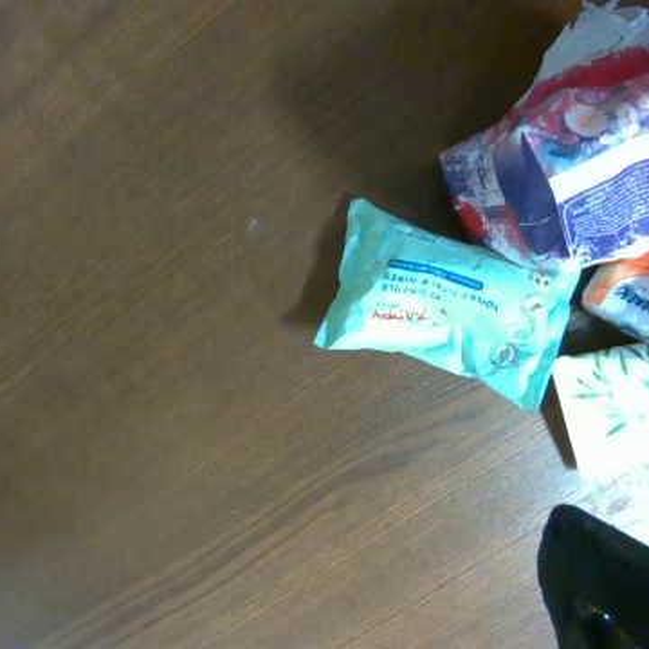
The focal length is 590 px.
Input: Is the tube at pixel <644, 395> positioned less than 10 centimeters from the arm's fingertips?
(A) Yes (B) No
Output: B
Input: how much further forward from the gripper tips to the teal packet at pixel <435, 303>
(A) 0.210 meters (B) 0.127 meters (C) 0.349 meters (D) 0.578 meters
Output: A
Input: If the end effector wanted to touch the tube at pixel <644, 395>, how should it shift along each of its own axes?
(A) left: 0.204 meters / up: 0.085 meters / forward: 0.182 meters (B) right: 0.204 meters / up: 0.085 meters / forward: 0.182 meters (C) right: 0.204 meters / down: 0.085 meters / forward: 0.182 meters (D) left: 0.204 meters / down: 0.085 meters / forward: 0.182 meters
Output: C
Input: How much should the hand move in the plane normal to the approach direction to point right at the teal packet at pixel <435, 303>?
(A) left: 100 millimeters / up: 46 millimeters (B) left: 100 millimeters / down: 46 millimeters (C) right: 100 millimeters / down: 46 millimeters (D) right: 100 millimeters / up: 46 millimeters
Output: C
